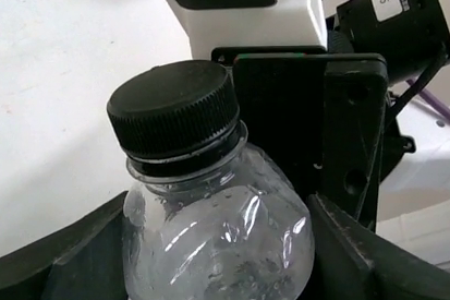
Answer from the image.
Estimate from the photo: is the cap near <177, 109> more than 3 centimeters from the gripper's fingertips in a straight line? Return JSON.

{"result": true}

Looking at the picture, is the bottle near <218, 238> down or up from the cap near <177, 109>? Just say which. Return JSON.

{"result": "down"}

